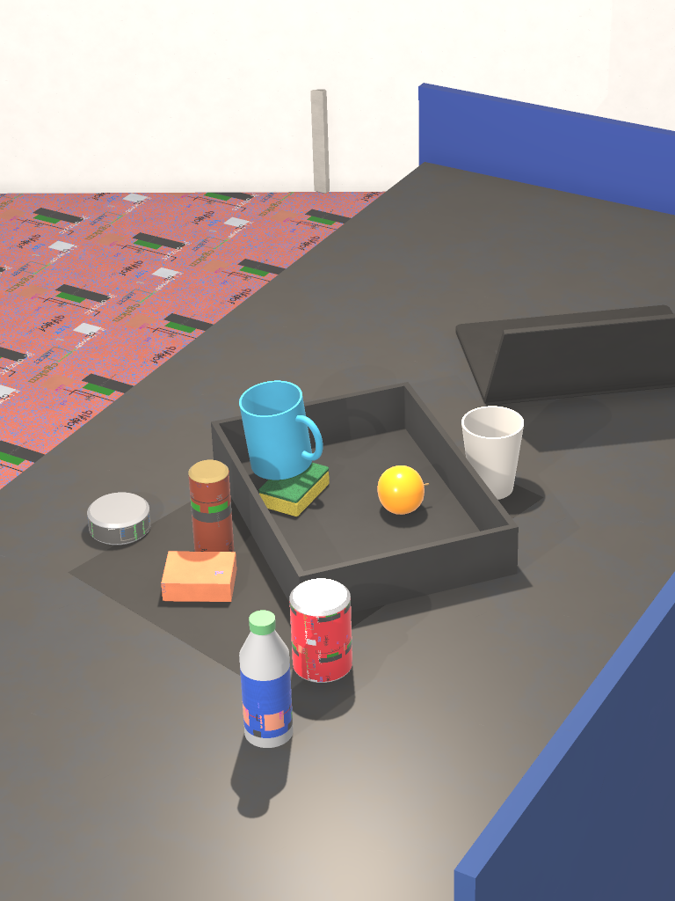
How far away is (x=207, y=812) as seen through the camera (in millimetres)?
2202

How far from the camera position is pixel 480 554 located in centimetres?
253.1

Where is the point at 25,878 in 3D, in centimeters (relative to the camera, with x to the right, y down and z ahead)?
(-34.0, 46.5, 212.2)

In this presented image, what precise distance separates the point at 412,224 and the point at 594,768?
1776 mm

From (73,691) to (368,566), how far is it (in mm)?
402

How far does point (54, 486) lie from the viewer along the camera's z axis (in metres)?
2.78

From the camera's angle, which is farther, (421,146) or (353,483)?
(421,146)

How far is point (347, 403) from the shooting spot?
2822 millimetres

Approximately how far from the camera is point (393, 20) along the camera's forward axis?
17.871 feet

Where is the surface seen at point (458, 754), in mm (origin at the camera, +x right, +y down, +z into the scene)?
(141, 354, 2273)

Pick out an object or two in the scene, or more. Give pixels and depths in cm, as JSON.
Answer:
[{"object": "cup", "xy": [493, 445], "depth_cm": 265.6}]

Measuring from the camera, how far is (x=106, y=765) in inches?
89.53

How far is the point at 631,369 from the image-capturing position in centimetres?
289.1

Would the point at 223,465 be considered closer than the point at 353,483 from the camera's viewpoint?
Yes

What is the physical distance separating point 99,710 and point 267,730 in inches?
8.71

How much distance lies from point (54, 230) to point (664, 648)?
3.89 metres

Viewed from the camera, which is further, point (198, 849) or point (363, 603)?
point (363, 603)

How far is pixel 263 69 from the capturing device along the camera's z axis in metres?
5.54
